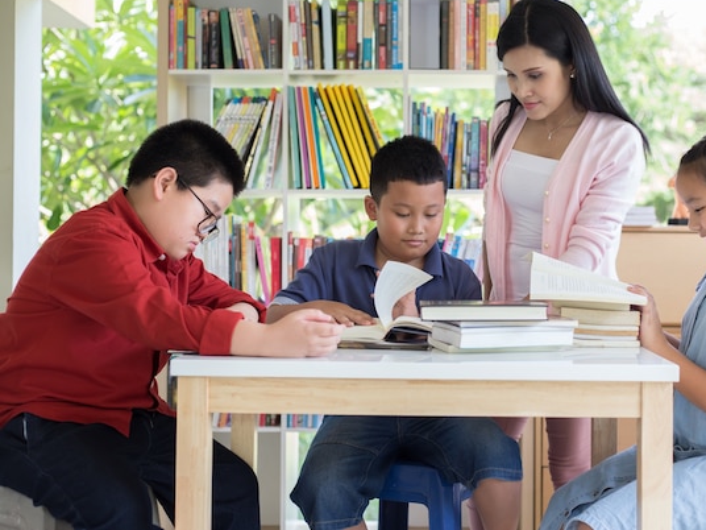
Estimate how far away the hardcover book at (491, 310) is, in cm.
343.3
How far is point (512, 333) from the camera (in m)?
3.431
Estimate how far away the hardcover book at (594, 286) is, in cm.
350.2
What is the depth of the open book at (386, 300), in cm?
364.1
